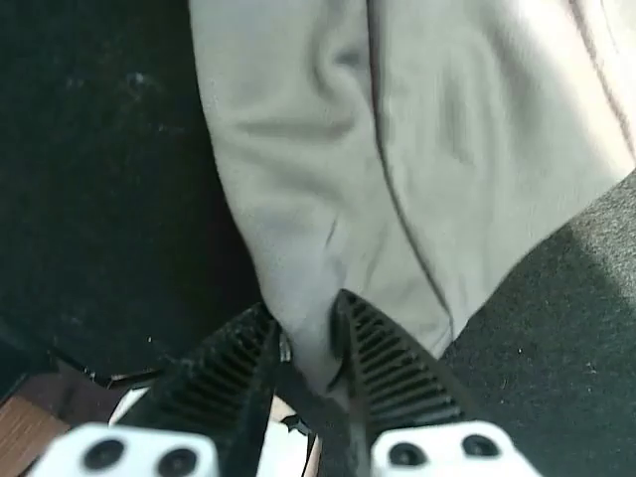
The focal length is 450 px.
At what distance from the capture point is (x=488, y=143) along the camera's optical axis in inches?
6.55

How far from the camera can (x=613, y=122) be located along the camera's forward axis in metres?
0.163

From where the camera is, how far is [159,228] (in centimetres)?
19.5

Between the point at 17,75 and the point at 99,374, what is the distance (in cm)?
14.3

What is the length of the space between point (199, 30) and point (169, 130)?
0.046m

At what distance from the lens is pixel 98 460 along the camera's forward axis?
7.2 cm

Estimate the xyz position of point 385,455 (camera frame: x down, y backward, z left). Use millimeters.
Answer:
(36, -73, -12)

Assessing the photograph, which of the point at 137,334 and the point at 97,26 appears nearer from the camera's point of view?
the point at 97,26

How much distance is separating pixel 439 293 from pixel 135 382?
0.522 feet

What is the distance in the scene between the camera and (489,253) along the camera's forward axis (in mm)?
182

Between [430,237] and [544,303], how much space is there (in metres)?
0.077

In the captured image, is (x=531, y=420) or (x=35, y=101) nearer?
(x=35, y=101)

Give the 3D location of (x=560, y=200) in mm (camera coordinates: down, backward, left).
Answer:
(-13, -176, -96)

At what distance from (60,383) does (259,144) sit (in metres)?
0.173

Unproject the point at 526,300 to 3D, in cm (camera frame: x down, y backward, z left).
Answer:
(3.1, -20.9, -9.8)

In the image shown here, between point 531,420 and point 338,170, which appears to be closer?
point 338,170

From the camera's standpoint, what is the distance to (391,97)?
160mm

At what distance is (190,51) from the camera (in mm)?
169

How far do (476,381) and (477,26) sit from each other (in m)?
0.165

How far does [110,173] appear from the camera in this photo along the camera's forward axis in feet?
0.613

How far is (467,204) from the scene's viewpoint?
0.174 m
